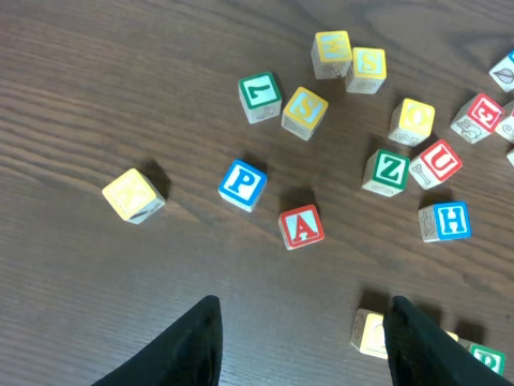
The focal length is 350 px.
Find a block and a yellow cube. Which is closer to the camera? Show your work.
Block: at (133, 196), depth ≈ 26.6 cm
Yellow cube: at (366, 74), depth ≈ 31.1 cm
Depths: 26.6 < 31.1
Closer to the camera: block
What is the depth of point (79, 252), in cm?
28.2
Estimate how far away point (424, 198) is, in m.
0.326
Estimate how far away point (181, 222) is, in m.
0.296
